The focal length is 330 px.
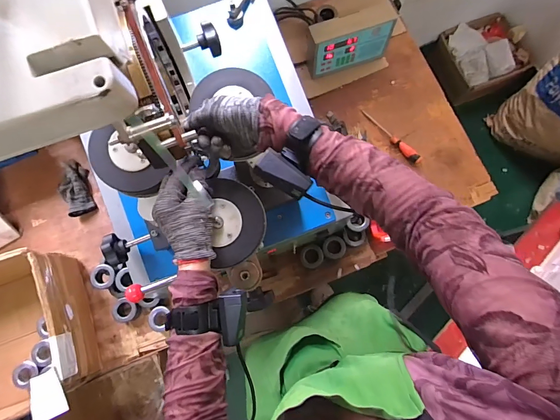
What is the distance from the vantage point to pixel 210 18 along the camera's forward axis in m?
0.76

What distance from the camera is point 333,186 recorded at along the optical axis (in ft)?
1.33

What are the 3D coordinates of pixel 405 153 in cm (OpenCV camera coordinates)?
(34.8, -15.7, 92.4)

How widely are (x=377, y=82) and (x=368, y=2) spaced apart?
223mm

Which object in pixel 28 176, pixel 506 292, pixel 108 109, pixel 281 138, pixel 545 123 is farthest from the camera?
pixel 545 123

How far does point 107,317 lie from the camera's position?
86.9 centimetres

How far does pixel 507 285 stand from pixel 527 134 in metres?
1.50

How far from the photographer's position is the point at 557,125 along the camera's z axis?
51.00 inches

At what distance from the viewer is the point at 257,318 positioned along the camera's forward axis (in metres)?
1.35

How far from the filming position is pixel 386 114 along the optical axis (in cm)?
98.1

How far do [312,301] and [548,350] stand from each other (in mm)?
1264

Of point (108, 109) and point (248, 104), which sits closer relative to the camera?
point (108, 109)

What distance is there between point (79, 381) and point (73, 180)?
1.655ft

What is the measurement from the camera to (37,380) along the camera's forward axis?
26.52 inches

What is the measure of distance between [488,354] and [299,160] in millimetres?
270

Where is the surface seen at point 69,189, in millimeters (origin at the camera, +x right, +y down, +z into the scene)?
(-574, -56, 909)

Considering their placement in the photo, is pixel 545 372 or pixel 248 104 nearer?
pixel 545 372

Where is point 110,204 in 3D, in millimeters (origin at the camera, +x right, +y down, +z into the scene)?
(-365, -13, 716)

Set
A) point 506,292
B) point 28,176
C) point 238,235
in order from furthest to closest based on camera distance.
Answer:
point 28,176 → point 238,235 → point 506,292

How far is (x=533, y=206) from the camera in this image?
4.848 ft

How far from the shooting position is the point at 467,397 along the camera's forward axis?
0.26 m

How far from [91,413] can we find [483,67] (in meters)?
1.96

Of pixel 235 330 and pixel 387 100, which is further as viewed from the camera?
pixel 387 100
